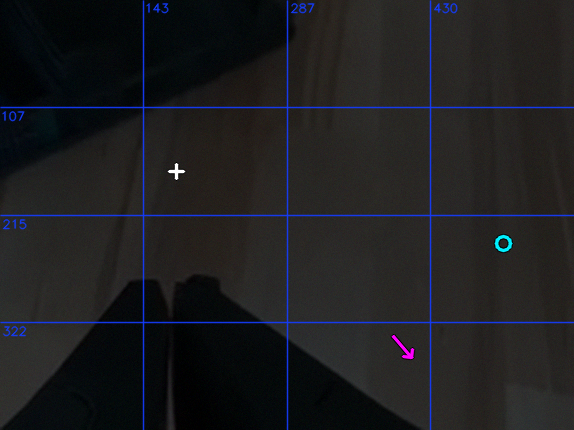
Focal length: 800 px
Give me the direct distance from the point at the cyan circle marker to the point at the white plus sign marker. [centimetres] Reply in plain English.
Roughly 11.7cm in a straight line.
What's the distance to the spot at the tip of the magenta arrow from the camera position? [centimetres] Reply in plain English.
It's about 27.7cm away.
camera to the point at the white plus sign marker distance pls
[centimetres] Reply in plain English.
I'd estimate 29.4cm.
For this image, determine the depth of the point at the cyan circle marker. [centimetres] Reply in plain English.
Maybe 30.3cm.
